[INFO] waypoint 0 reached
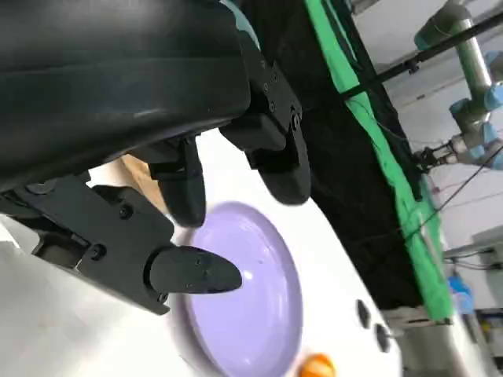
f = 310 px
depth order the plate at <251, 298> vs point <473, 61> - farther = point <473, 61>
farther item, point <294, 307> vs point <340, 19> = point <340, 19>
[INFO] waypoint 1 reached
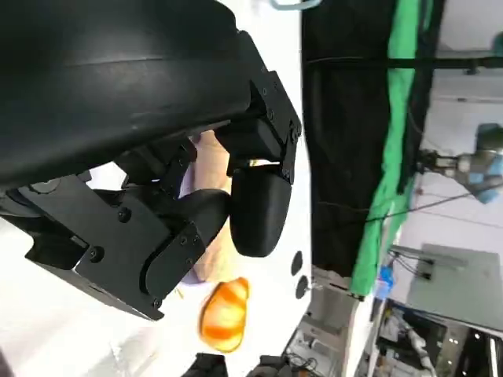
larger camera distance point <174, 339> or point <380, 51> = point <380, 51>
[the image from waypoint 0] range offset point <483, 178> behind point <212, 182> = 131 cm
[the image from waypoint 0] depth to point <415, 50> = 172 cm
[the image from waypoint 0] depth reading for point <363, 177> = 89 cm
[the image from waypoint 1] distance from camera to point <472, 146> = 168 cm
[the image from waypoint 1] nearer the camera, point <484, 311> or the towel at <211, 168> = the towel at <211, 168>
